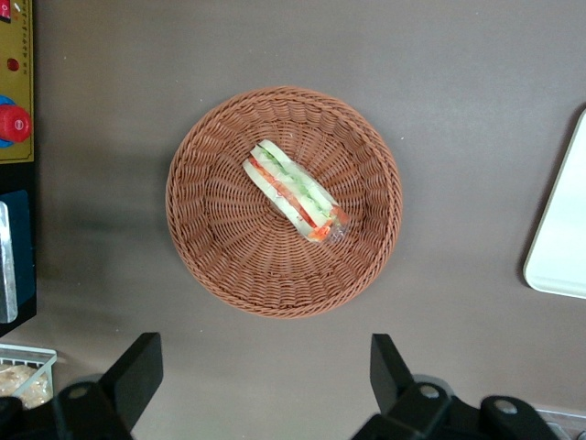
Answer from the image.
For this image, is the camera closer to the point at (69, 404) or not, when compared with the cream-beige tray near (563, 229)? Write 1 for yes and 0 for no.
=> 1
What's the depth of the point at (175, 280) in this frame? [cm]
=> 53.2 cm
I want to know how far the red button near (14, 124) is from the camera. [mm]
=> 427 mm
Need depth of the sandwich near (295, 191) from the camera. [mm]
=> 390 mm
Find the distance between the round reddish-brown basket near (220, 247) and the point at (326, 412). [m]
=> 0.331 m
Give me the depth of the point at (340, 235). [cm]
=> 48.9 cm
